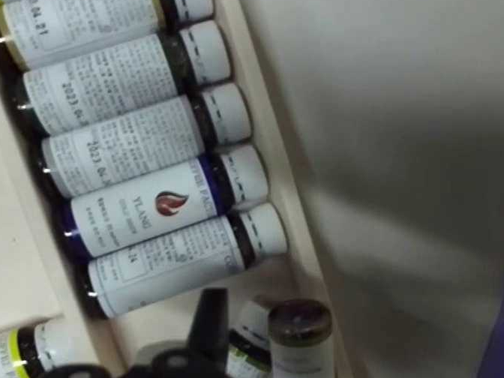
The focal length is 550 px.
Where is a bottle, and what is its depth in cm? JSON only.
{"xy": [73, 94], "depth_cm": 19.5}
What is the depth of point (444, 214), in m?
0.250
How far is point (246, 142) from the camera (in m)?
0.218
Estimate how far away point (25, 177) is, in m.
0.195
